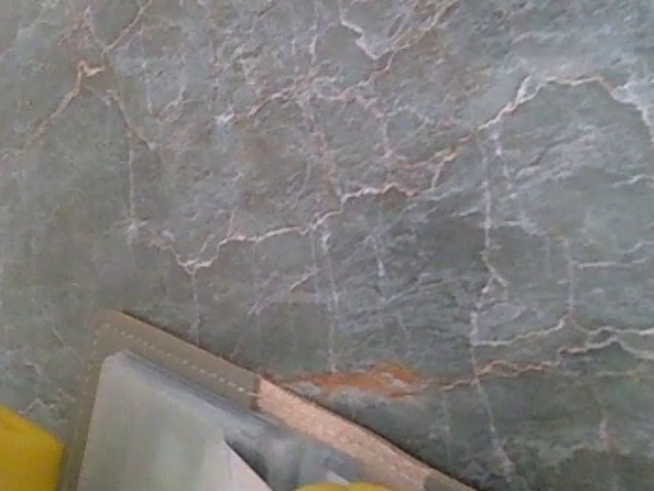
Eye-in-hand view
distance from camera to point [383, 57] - 13 centimeters
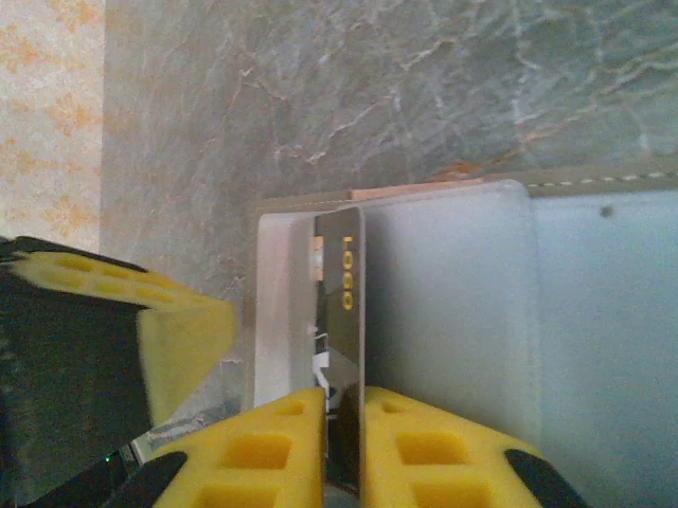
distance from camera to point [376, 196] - 11 centimeters
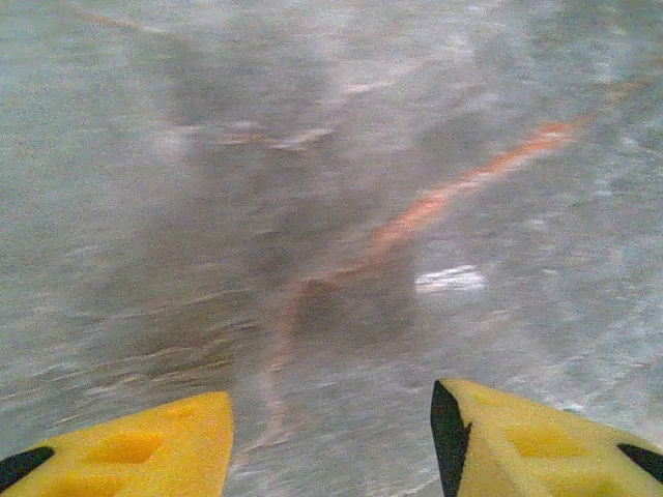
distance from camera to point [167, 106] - 8 centimeters
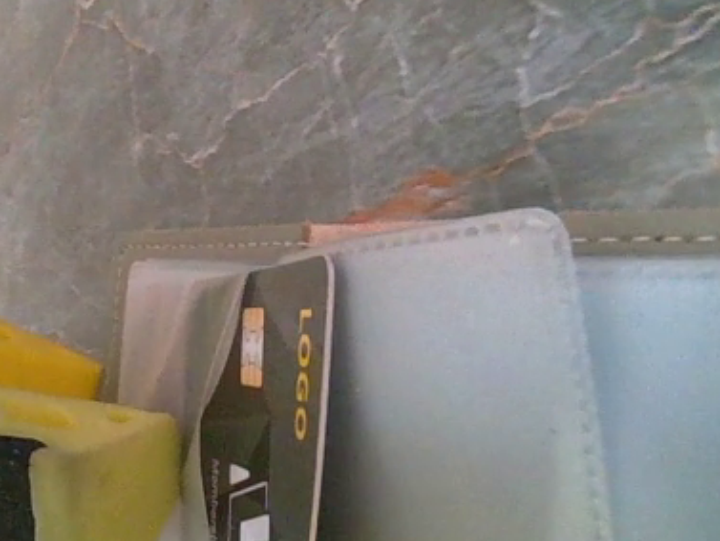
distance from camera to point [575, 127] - 9 centimeters
